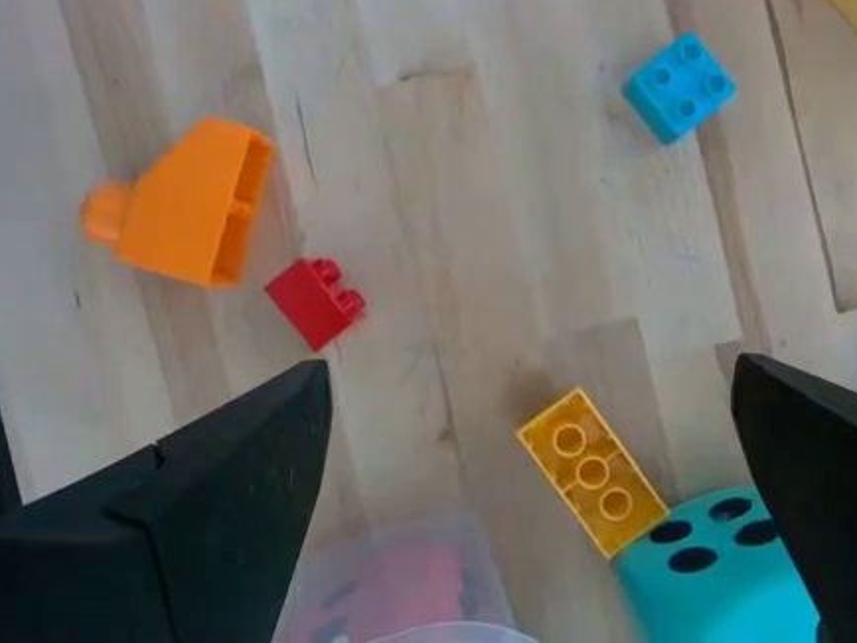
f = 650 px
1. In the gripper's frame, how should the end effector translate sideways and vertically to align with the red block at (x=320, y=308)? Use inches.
left by 2.9, down by 1.5
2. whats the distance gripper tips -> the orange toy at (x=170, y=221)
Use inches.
7.6
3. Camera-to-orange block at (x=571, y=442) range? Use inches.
10.3
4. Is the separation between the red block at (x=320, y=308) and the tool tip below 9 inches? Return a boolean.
True
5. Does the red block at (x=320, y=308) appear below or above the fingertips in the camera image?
Above
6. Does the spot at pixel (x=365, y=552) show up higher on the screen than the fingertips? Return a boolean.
False
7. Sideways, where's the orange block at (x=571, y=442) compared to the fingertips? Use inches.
right by 0.9
